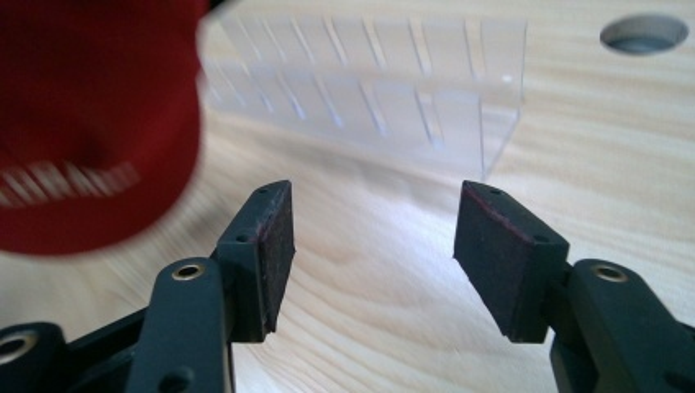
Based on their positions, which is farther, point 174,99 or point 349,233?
point 349,233

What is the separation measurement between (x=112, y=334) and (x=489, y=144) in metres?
0.227

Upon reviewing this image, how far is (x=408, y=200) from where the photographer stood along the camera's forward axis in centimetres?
23.3

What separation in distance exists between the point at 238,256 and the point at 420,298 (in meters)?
0.143

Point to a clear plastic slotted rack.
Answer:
(369, 90)

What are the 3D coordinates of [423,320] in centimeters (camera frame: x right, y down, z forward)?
(4.0, 6.5, 18.7)

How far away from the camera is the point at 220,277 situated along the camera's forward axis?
6.9cm

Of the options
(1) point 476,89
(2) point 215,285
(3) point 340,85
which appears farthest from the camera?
(1) point 476,89

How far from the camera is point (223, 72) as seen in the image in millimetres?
300

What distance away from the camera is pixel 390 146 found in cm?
25.0

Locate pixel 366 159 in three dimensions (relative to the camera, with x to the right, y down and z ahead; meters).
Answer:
(0.014, -0.027, 0.266)

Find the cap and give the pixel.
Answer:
(90, 123)

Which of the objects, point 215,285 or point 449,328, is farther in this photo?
point 449,328

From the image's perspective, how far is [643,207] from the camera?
0.604 ft

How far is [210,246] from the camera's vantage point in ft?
0.872

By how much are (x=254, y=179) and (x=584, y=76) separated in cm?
25.5

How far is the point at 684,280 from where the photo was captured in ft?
0.526

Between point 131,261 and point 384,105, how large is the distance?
232mm

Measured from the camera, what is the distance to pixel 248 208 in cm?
9.0
